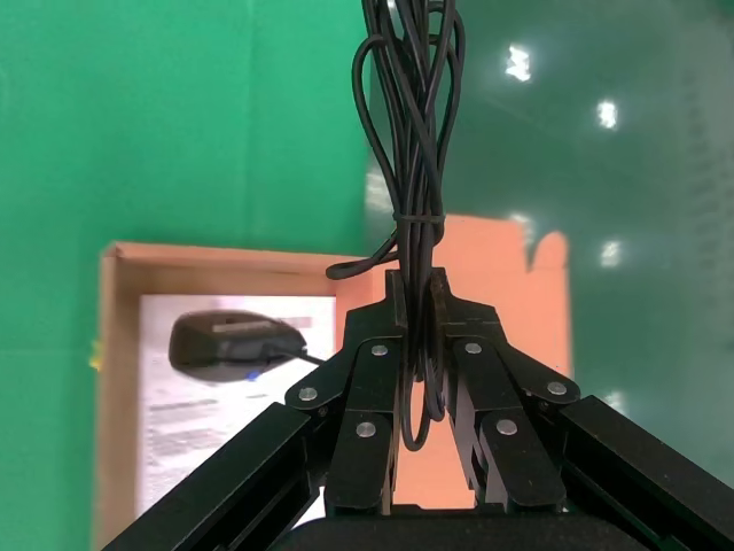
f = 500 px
Input: depth from camera for the point at (226, 29)
Reply in plain English.
Output: About 38.4 centimeters.
Input: Distance of the point at (408, 156) from the lens? Reply in plain English.
Output: Somewhere near 13.6 centimeters.
Input: Which is further off, the point at (62, 243) or the point at (466, 518)? Reply in plain English.
Output: My answer is the point at (62, 243).
Input: How far away from the viewer does the mouse @ (234, 342) sit? Reply in plain English.
Output: It's roughly 34.9 centimeters from the lens.
Input: Could you estimate how far the point at (1, 294) is from the camera? Reply in plain English.
Output: 28.8 centimeters.
Input: Which is the closer of the two, the point at (284, 330) or the point at (44, 456)? Reply in plain English.
Output: The point at (44, 456), I think.
